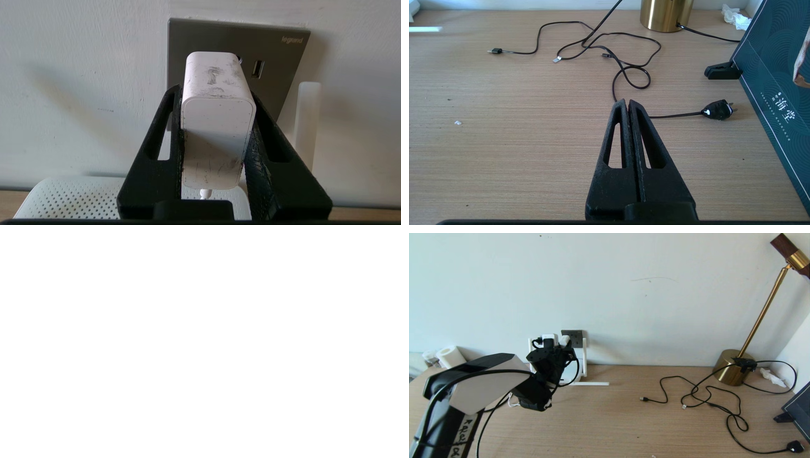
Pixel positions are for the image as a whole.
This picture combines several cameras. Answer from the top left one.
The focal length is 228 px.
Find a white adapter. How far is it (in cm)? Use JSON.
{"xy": [216, 121], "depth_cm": 9.6}
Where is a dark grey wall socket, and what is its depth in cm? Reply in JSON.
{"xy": [274, 58], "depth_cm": 15.2}
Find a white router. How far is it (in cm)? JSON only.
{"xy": [72, 197], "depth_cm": 20.8}
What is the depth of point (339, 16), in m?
0.145
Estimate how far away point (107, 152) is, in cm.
21.9
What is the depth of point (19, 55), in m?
0.164
